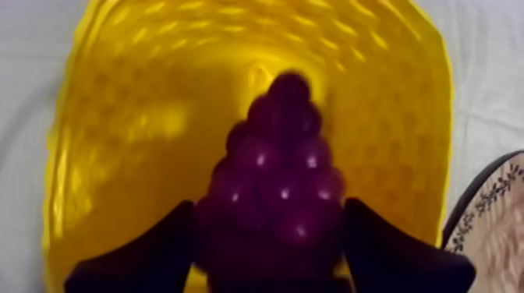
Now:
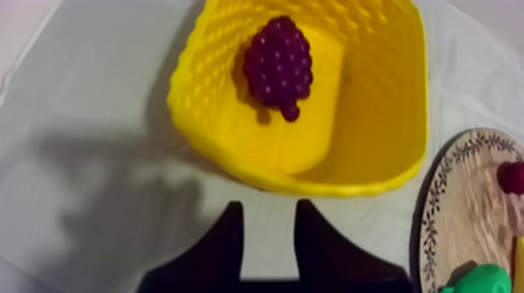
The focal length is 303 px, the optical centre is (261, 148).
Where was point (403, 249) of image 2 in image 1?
out of view
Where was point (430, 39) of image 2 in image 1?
[451, 27]
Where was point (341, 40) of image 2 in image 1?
[318, 65]
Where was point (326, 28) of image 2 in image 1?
[291, 49]
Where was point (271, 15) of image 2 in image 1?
[203, 48]
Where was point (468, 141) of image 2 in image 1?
[497, 181]
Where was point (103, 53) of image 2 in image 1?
[17, 141]
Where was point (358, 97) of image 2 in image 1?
[344, 159]
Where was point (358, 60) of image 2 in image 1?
[344, 96]
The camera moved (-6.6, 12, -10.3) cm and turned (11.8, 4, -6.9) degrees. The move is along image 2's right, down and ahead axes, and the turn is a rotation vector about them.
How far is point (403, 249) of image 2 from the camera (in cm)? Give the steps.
Match in image 1: out of view, so can't triangulate
Estimated depth ≈ 30.1 cm
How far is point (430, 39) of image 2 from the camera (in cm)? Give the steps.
Match in image 1: (451, 27)
Lens distortion: too large to triangulate
Estimated depth ≈ 39.4 cm
